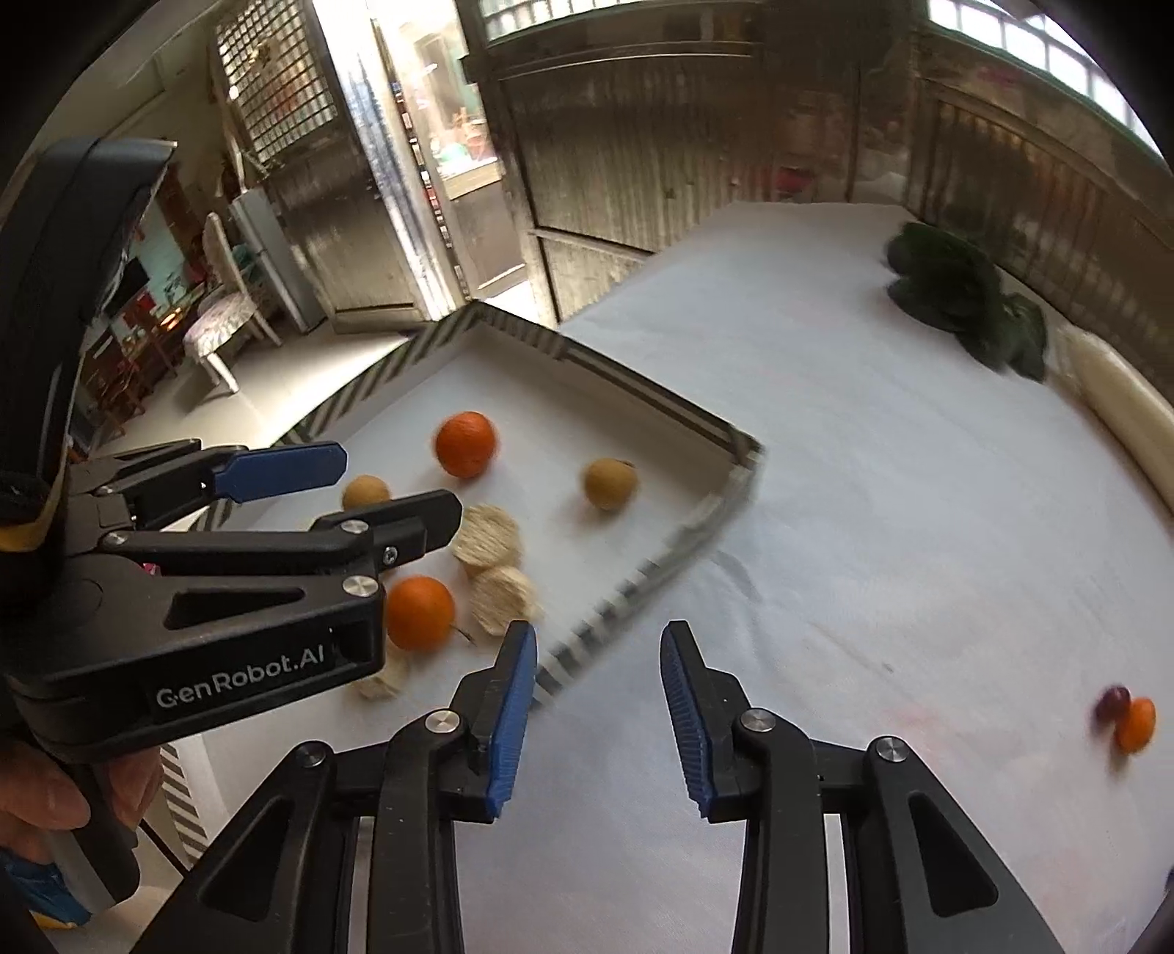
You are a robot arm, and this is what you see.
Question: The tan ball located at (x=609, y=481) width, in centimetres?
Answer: 2.4 cm

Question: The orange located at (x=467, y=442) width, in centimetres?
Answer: 3.2 cm

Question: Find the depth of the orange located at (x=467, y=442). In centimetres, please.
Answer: 21.1 cm

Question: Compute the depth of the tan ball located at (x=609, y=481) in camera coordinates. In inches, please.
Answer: 7.6 in

